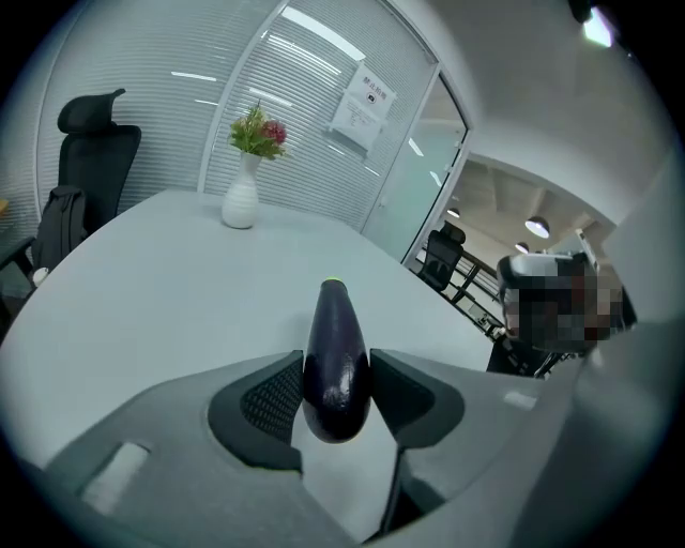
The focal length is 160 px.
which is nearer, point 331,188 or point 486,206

point 331,188

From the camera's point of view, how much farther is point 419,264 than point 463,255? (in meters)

0.502 m

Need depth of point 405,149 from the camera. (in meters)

1.017 m

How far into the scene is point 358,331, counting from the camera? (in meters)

0.111 m

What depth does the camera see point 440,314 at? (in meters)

0.418 m

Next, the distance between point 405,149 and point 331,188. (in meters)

0.704 m

